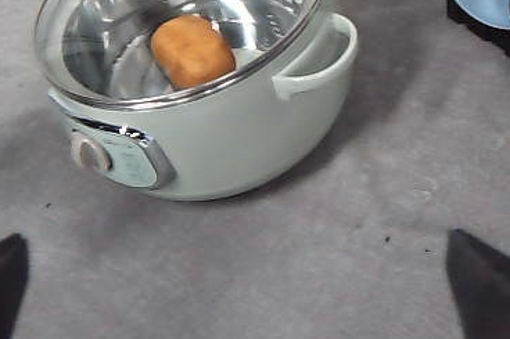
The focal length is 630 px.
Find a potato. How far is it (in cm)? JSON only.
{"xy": [193, 54], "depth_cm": 49.8}
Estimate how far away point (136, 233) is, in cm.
51.7
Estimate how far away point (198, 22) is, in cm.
52.1
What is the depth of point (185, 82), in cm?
50.0
